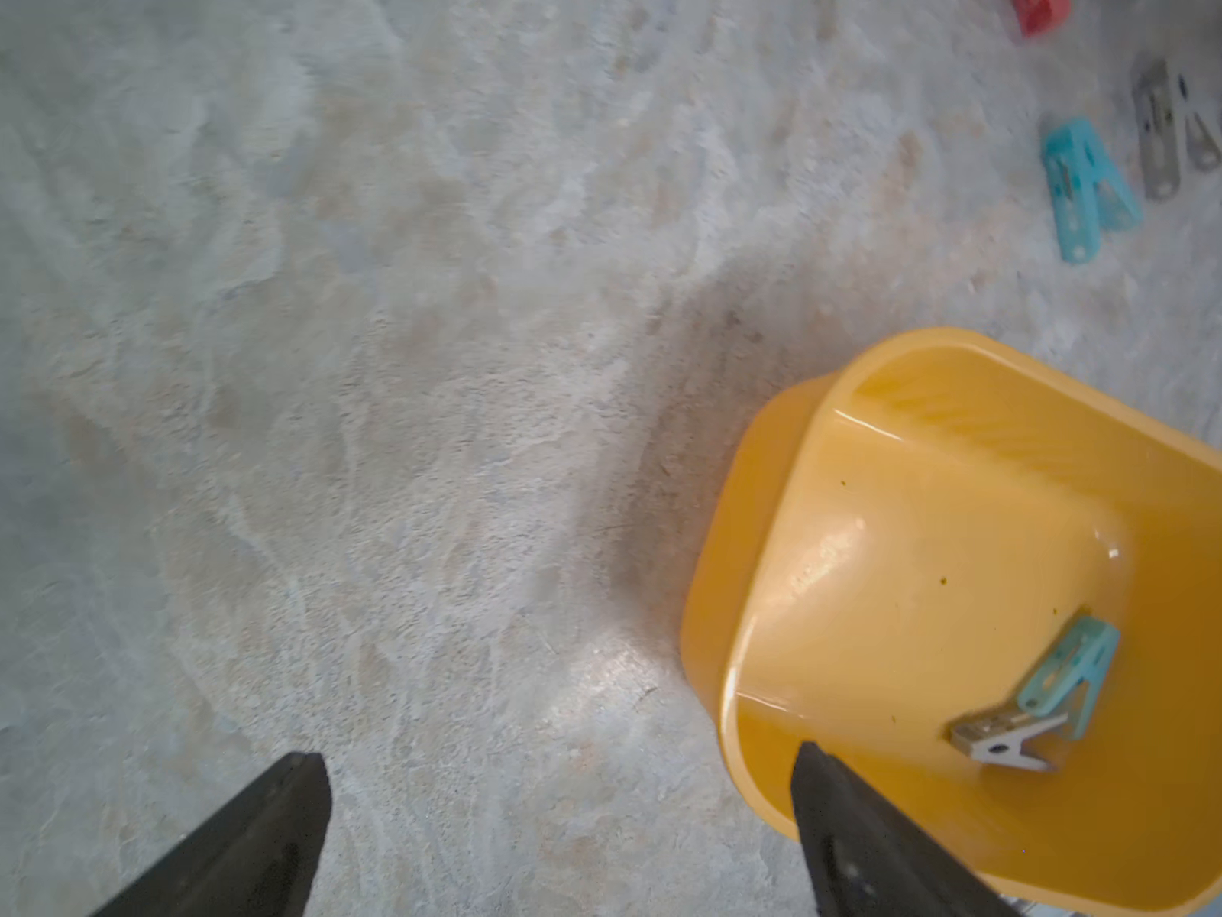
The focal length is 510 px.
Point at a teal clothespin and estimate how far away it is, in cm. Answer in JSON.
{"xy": [1080, 660], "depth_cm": 23.8}
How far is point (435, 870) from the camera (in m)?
0.212
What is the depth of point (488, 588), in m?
0.206
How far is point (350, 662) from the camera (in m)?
0.199
